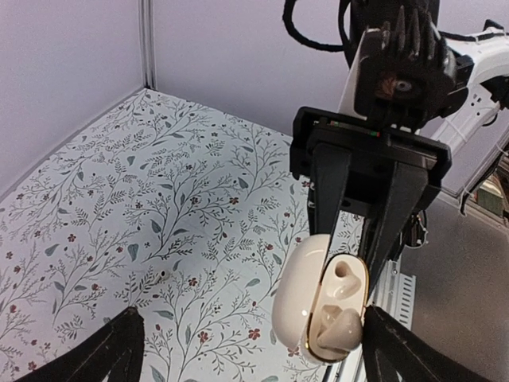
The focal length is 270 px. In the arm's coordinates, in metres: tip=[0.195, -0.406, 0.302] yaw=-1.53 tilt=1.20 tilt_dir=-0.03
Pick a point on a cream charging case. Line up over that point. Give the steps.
Cream charging case: pixel (332, 292)
Spot straight below the gripper: (218, 373)
Error right in the image ≈ 0.038 m
Error up in the image ≈ 0.016 m
Image right, in the arm's axes = (cos(yaw), sin(yaw)) = (cos(-1.53), sin(-1.53)) = (0.041, -0.999)
Image up, in the arm's axes = (-sin(yaw), cos(yaw)) = (0.999, 0.041)
Move = error right × image right + error up × image up = 0.038 × (0.041, -0.999) + 0.016 × (0.999, 0.041) = (0.018, -0.037) m
Target = tip + move = (0.195, -0.406) + (0.018, -0.037) = (0.213, -0.443) m
Length of the move = √(0.018² + (-0.037)²) = 0.041 m
Lined up to begin with (within 0.02 m)? 0.041 ≥ 0.02, so no
